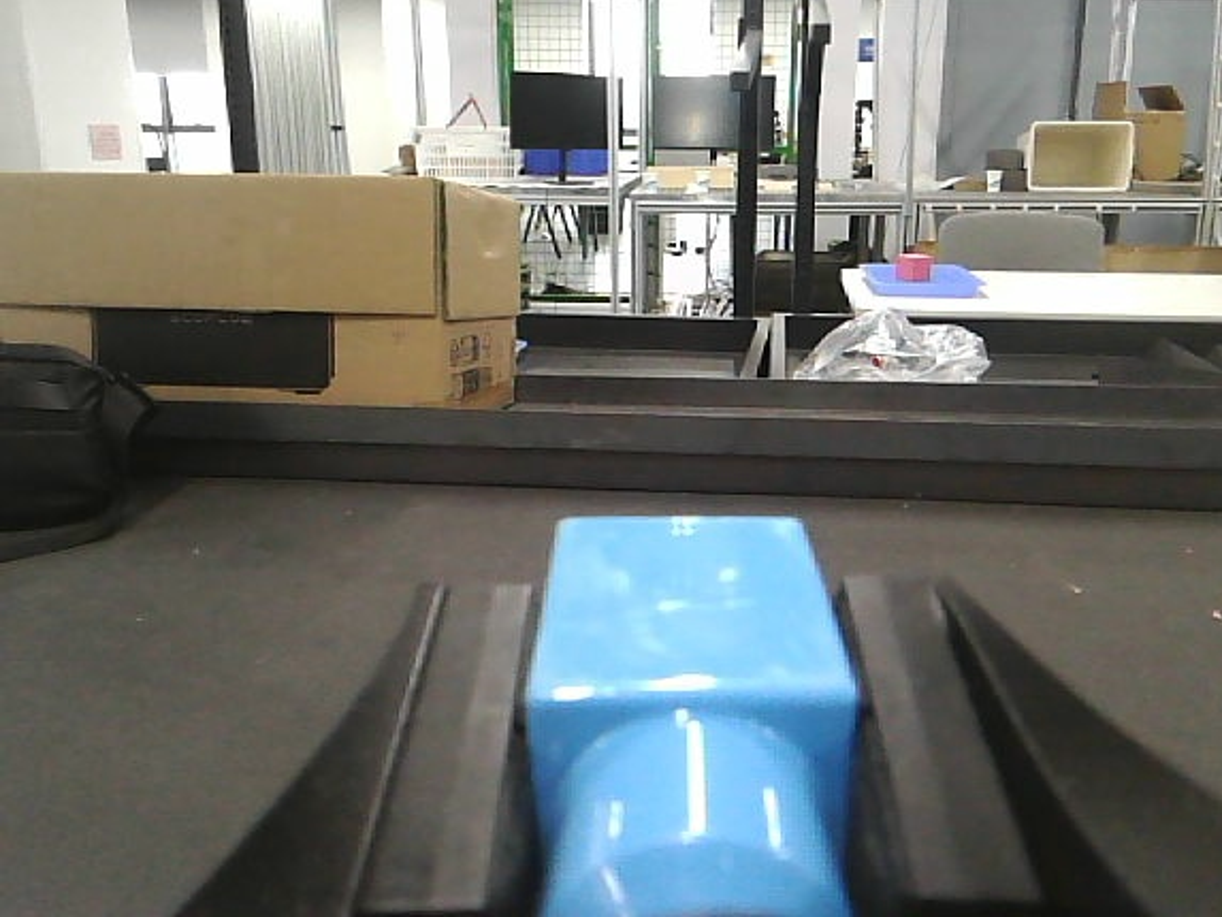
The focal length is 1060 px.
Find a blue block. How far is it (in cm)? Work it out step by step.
Position in the image: (694, 692)
Endpoints: (527, 716), (856, 716)
Apparent size = 856 - 527 = 329 px
True size ≈ 2.7 cm
Depth = focal length * true size / apparent size = 1060 * 2.7 / 329 = 8.7 cm
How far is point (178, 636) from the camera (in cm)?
72.2
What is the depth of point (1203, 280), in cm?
225.6
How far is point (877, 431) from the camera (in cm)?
94.4
